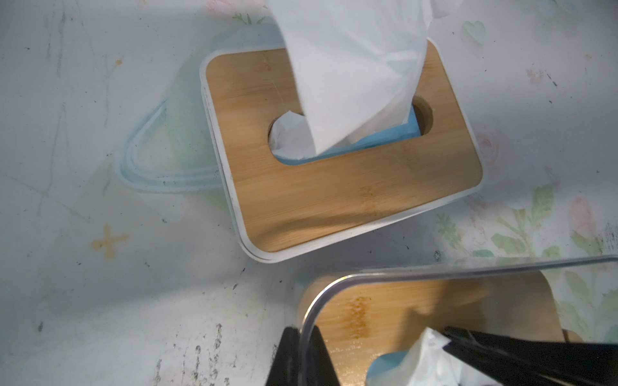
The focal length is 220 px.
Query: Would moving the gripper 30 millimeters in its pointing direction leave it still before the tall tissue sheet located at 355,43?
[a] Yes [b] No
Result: [b] No
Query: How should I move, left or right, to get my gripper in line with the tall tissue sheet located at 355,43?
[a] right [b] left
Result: [a] right
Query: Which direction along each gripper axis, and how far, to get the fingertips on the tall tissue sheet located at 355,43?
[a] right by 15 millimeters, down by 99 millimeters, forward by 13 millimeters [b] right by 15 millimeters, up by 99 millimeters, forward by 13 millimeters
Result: [b] right by 15 millimeters, up by 99 millimeters, forward by 13 millimeters
